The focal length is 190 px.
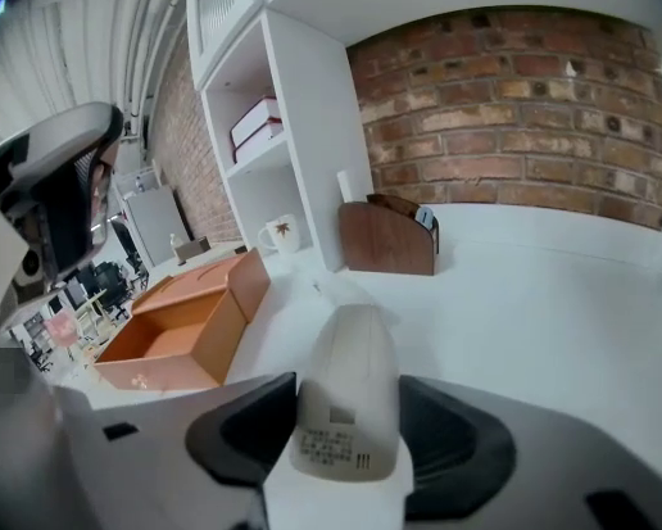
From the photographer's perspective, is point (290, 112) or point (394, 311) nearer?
point (394, 311)

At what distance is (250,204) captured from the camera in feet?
1.65

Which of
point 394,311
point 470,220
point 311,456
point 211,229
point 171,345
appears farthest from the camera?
point 211,229

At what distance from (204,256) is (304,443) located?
4.316 feet

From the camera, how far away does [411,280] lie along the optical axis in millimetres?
286

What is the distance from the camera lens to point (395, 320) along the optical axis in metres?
0.22

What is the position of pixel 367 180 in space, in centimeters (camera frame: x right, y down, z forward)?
(8.4, -20.2, 44.0)

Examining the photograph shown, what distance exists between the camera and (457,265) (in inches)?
11.55

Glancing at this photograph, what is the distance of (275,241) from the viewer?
19.73 inches

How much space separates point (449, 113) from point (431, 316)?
0.45 meters

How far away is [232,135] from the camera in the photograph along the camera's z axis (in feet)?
1.39

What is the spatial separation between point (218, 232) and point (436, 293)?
1.66m

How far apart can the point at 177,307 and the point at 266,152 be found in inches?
12.02

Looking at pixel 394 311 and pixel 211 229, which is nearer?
pixel 394 311

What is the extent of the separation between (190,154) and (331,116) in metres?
1.57

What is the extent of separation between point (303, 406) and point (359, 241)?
0.912ft

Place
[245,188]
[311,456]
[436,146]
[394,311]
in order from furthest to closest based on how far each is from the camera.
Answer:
1. [245,188]
2. [436,146]
3. [394,311]
4. [311,456]

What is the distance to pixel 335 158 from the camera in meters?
0.35

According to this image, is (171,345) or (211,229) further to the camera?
(211,229)

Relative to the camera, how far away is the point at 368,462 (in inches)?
2.17

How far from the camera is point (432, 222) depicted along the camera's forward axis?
0.32 meters

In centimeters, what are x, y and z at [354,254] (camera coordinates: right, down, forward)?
(4.2, -1.9, 34.4)

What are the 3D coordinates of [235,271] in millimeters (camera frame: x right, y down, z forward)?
(-145, 8, 283)
